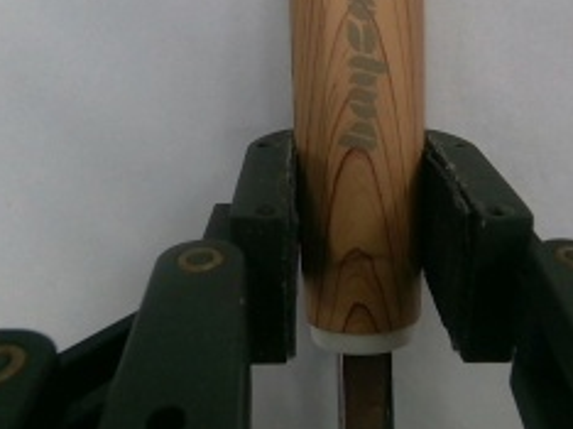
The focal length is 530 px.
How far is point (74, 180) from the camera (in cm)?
11.0
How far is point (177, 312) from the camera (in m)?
0.06
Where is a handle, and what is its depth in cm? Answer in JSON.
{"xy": [358, 25], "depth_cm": 7.7}
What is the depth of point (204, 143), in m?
0.11
